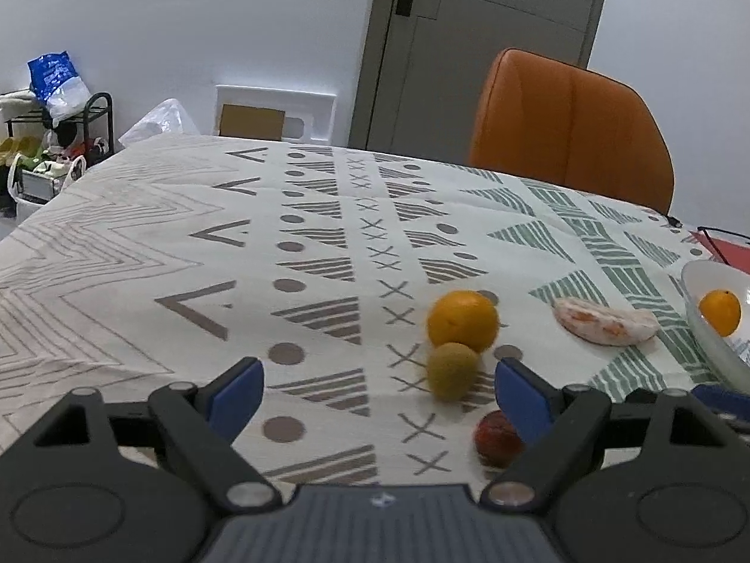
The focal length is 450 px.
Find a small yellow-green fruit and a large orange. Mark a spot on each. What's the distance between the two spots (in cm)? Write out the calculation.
Small yellow-green fruit: at (451, 365), depth: about 20.8 cm
Large orange: at (464, 316), depth: about 22.5 cm
Difference in the image plane: about 2.3 cm
Depth difference = 22.5 - 20.8 = 1.7 cm
Distance = sqrt(difference in the image plane^2 + depth difference^2) = sqrt(2.3^2 + 1.7^2) = 2.9 cm
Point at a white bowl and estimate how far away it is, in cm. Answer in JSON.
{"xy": [737, 356], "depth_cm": 21.7}
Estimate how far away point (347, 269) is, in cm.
28.4
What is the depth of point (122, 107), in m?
1.526
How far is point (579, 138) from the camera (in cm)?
79.2
